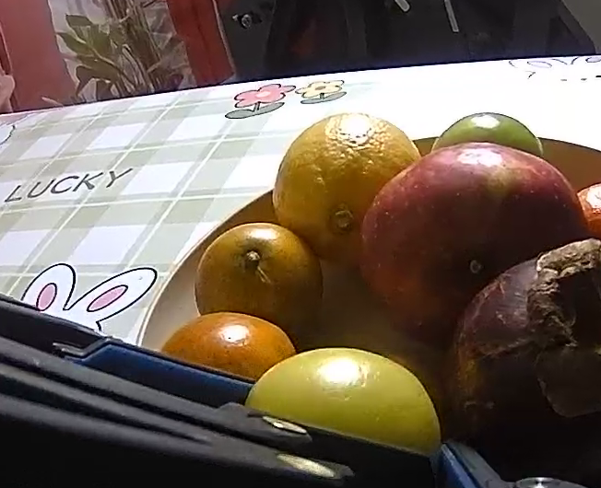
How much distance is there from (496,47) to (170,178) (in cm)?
76.4

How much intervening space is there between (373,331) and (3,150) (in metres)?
0.382

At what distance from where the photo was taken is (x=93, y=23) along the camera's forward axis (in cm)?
98.2

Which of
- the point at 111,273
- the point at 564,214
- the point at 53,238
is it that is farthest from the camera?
the point at 53,238

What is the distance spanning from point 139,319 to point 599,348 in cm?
19.5

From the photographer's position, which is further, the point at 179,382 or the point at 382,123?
the point at 382,123

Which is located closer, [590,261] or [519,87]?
[590,261]

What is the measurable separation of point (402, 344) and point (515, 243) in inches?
2.33

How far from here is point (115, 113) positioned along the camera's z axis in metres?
0.488

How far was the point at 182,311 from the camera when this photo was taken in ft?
0.795

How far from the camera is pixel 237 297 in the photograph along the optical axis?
0.215m

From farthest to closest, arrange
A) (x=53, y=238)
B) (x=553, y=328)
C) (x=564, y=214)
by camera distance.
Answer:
(x=53, y=238) → (x=564, y=214) → (x=553, y=328)

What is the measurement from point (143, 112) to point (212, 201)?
16.5 centimetres

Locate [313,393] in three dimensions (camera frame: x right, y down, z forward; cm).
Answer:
(0.2, 2.9, 13.1)

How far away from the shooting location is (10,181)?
1.442ft

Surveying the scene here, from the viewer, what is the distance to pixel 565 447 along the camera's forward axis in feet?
0.436

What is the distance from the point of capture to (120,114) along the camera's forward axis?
1.598ft

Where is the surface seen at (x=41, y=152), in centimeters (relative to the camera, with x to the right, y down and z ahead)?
(-18.5, -6.7, 46.6)

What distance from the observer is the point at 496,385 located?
0.466 ft

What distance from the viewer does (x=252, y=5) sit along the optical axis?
1296 mm

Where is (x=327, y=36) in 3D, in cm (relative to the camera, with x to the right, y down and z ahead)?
(4.7, -38.0, 121.9)

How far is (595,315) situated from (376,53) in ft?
3.726

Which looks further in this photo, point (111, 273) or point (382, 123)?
point (111, 273)
